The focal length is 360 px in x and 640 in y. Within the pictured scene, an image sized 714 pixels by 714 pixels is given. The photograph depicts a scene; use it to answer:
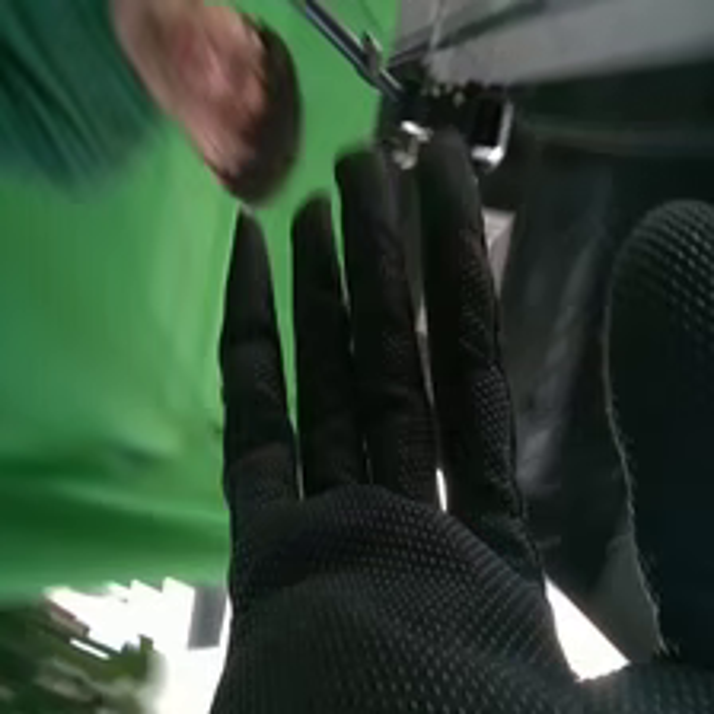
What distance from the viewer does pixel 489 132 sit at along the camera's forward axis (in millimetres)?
482
